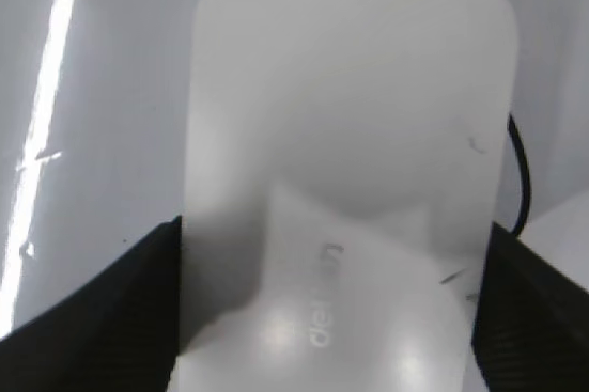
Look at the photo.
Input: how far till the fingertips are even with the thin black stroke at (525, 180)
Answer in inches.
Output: Close to 0.4 inches.
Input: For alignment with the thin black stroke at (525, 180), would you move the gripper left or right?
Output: Pretty sure it's right.
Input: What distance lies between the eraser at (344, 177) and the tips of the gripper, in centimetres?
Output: The eraser at (344, 177) is 3.0 centimetres away.
